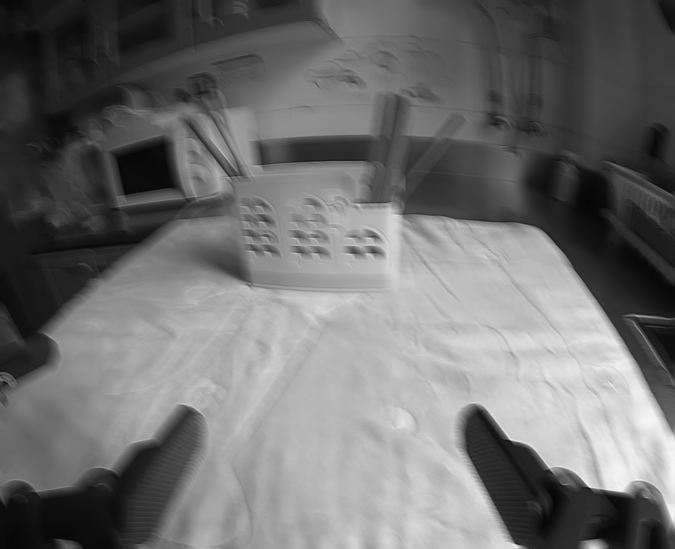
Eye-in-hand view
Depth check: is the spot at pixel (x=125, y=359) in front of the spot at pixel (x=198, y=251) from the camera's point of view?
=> yes
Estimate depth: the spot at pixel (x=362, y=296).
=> The picture puts the spot at pixel (x=362, y=296) at a depth of 39.8 centimetres.
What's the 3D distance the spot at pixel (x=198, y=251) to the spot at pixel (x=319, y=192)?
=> Going straight from the spot at pixel (x=198, y=251) to the spot at pixel (x=319, y=192) covers 30.1 centimetres.
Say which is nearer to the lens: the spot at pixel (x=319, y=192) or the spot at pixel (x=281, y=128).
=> Measured from the camera, the closer of the spot at pixel (x=319, y=192) and the spot at pixel (x=281, y=128) is the spot at pixel (x=319, y=192).
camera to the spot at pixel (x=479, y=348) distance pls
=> The picture puts the spot at pixel (x=479, y=348) at a depth of 30.2 centimetres.
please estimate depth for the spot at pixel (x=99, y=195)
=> The camera depth at the spot at pixel (x=99, y=195) is 105.0 centimetres.
